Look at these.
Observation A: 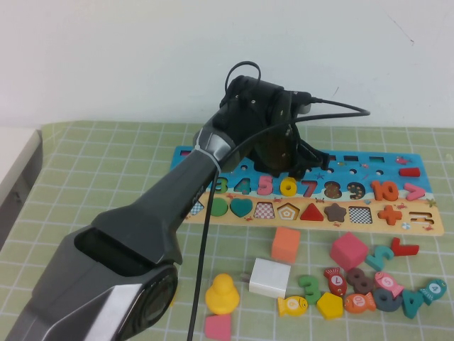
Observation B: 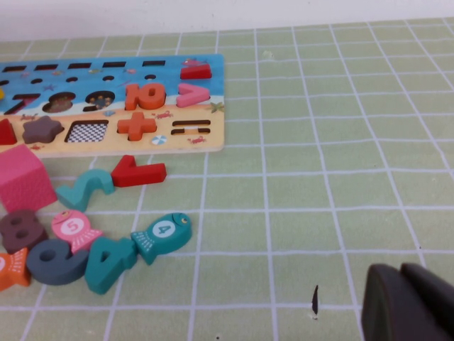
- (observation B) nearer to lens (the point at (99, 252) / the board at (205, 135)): The point at (99, 252)
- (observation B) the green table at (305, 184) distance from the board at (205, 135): 9.8 centimeters
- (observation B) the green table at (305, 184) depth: 32.7 centimeters
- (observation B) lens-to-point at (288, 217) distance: 30.3 centimeters
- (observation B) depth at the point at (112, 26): 53.2 centimeters
